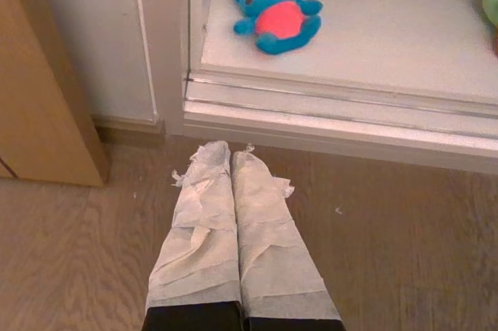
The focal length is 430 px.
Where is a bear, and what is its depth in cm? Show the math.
Location: (277, 9)
Edges: (243, 13), (322, 6)
Size in pixels = √((322 - 243)² + (13 - 6)²) = 79 px
True size ≈ 13.9 cm
Distance from the camera = focal length × true size / size in pixels = 430 × 13.9 / 79 = 75.7 cm
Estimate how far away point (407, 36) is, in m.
0.805
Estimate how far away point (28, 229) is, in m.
0.743
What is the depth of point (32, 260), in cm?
72.2
